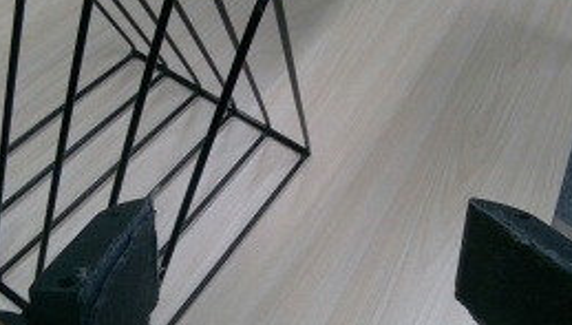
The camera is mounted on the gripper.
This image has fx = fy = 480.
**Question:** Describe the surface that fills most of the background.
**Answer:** It is a light, wood-look surface.

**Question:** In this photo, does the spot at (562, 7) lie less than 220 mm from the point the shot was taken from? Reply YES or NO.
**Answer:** NO

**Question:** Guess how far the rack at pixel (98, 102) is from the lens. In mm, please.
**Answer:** 345 mm

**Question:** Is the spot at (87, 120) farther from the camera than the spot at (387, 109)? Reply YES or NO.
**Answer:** NO

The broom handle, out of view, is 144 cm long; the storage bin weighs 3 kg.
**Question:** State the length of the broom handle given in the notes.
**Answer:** The broom handle is 144 cm long.

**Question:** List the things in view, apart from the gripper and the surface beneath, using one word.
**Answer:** Rack

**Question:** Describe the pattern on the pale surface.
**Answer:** It has fine, streaky lines like wood grain.

